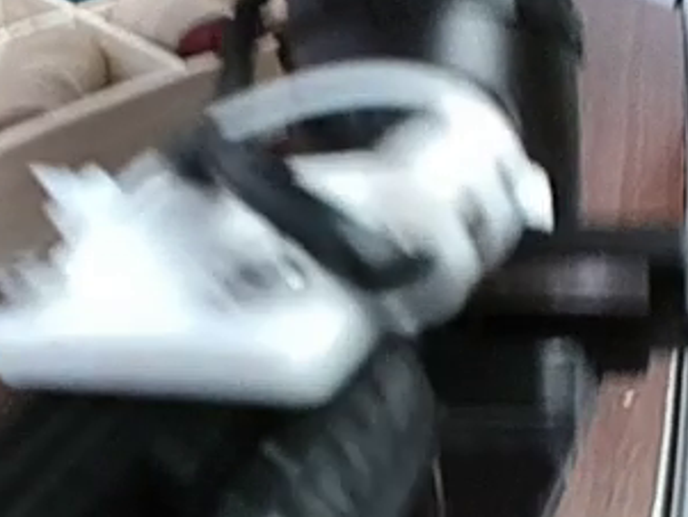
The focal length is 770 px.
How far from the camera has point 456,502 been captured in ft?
0.376

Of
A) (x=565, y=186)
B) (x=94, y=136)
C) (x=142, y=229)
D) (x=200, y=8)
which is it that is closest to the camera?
(x=142, y=229)

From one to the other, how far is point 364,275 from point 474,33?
0.241 feet

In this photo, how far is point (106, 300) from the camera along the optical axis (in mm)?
65

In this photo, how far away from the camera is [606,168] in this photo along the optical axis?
0.359 meters

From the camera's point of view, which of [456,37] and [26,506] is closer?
[26,506]

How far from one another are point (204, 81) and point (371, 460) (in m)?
0.254

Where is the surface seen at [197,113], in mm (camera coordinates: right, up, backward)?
(-58, 58, -300)

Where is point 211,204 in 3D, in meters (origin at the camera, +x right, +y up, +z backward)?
(-0.012, 0.005, -0.071)

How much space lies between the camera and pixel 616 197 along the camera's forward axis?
33.9 cm

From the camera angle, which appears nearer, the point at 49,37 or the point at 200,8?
the point at 49,37

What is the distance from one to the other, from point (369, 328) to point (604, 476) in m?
0.184

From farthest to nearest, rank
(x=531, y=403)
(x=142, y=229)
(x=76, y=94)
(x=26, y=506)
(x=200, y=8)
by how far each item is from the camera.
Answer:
(x=200, y=8) → (x=76, y=94) → (x=531, y=403) → (x=142, y=229) → (x=26, y=506)

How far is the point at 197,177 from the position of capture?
0.074 meters

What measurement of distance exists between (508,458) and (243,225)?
62mm

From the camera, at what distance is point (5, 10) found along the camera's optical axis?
0.374m

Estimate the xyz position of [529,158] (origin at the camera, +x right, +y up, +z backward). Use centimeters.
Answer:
(3.0, 1.7, -12.2)

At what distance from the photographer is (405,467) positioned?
67 mm

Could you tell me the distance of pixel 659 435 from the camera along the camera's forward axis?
9.15 inches

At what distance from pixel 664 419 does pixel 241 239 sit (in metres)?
0.214

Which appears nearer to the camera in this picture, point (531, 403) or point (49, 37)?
point (531, 403)

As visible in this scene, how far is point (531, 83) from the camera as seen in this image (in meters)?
0.124
